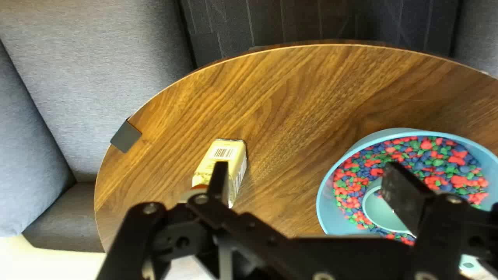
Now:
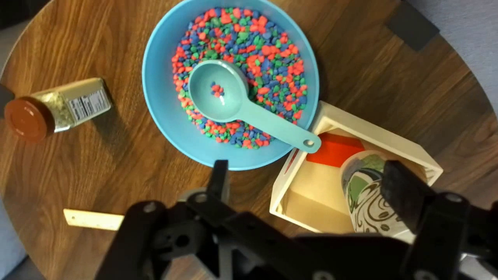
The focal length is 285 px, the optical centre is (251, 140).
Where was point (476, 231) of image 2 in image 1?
on the gripper
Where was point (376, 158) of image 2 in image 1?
out of view
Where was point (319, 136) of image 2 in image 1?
hidden
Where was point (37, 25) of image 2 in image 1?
[191, 81]
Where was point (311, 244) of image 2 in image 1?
on the gripper
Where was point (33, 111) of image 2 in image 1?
hidden
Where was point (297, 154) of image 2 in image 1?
hidden
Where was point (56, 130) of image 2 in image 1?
hidden
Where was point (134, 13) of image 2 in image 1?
[304, 95]
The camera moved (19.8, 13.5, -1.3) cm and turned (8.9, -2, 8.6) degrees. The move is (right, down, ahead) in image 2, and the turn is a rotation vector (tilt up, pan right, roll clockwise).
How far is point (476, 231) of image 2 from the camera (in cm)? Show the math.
Same point in image 1: it moves with the camera, so can't triangulate
Depth ≈ 11.0 cm
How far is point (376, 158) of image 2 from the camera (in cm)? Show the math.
Same point in image 1: out of view, so can't triangulate
Depth ≈ 30.0 cm
